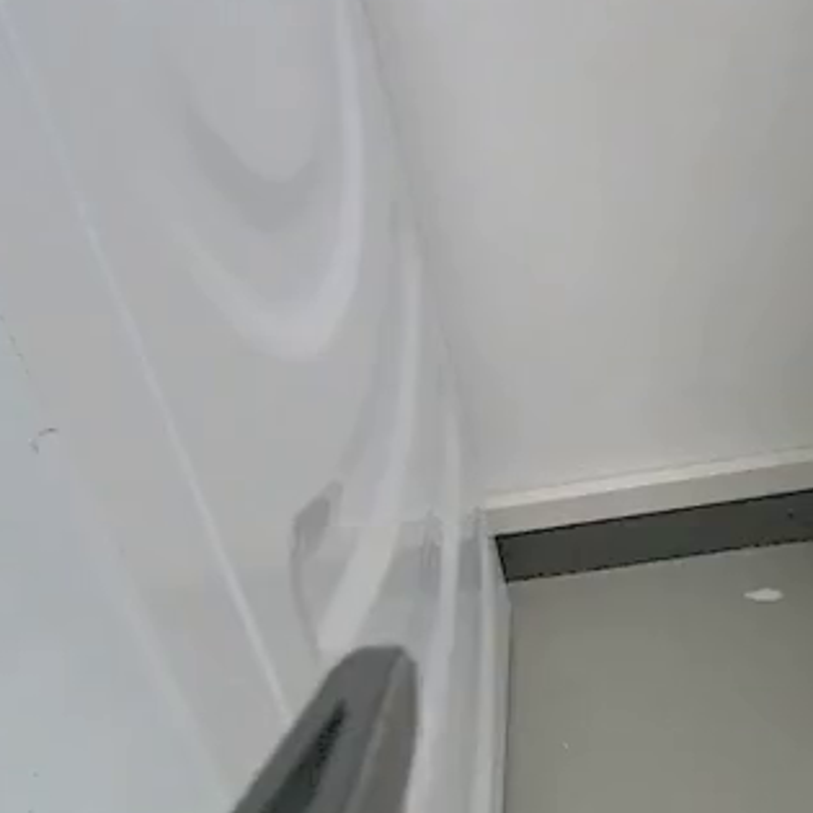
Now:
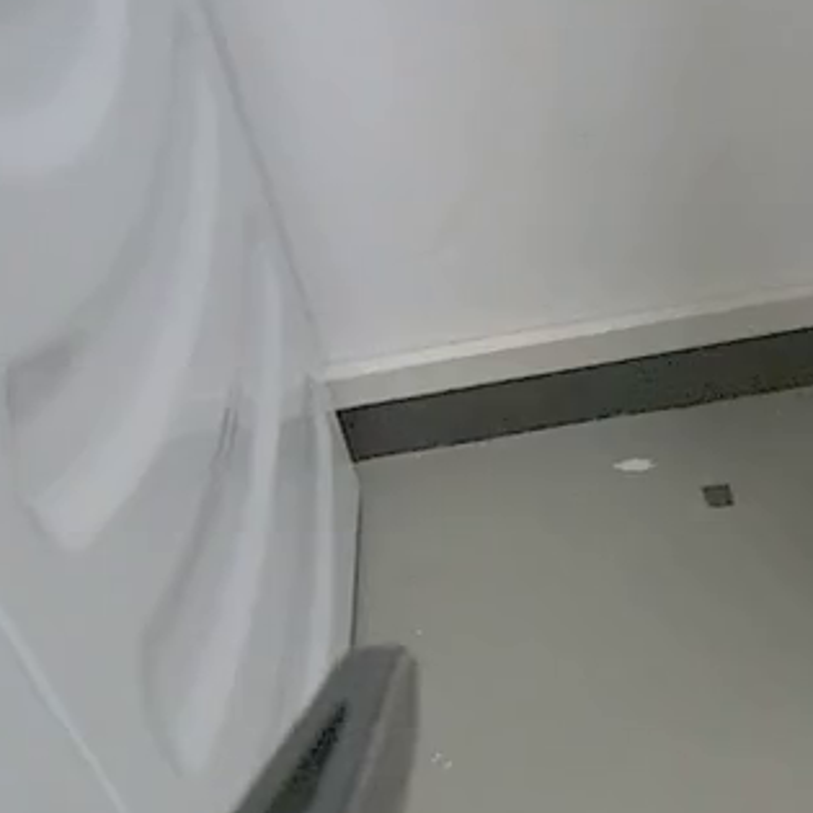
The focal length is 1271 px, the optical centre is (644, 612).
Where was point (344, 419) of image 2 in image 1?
[501, 544]
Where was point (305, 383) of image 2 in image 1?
[473, 511]
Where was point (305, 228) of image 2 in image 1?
[479, 374]
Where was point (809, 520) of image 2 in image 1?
out of view
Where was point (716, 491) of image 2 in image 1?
out of view
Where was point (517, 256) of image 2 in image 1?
[667, 402]
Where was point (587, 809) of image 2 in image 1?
out of view
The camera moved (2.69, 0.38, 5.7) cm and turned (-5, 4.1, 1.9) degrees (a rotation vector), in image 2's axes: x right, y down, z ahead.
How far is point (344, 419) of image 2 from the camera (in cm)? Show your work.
Same point in image 1: (501, 544)
Lens distortion: small
With the camera's turn undone = (501, 544) rotated by (5, -4.1, -1.9) degrees = (402, 437)
Disparity in x = 402 - 344 = 58 px
Pixels from centre = 402 - 644 = -242 px
Depth = (focal length × move right - pixels from centre × move ahead) / disparity = (1271 × 2.69 - (-242) × 5.7) / 58 = (3418.99 - (-1379.4)) / 58 = 4798.39 / 58 = 82.7 cm
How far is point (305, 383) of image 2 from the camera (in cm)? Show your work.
Same point in image 1: (473, 511)
Lens distortion: small
With the camera's turn undone = (473, 511) rotated by (5, -4.1, -1.9) degrees = (372, 404)
Disparity in x = 372 - 305 = 67 px
Pixels from centre = 372 - 644 = -272 px
Depth = (focal length × move right - pixels from centre × move ahead) / disparity = (1271 × 2.69 - (-272) × 5.7) / 67 = (3418.99 - (-1550.4)) / 67 = 4969.39 / 67 = 74.2 cm
